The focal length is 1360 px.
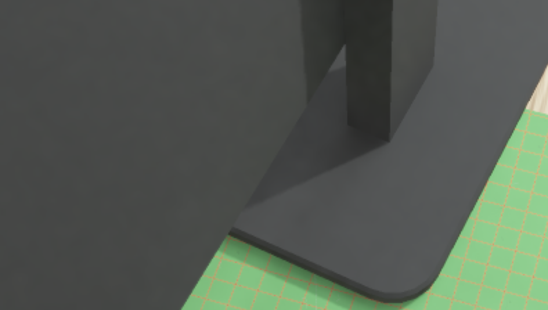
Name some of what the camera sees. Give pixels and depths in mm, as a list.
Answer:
- monitor (104, 96): 442 mm

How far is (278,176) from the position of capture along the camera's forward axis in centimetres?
71.0

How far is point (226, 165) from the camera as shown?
57.6 cm

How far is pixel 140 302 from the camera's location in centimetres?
54.7

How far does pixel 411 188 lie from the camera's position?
0.70 meters

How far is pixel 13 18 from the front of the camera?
0.37 metres

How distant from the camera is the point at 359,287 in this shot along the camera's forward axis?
0.68 m

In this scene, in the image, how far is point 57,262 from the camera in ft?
1.51

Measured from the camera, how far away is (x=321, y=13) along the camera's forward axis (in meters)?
0.61
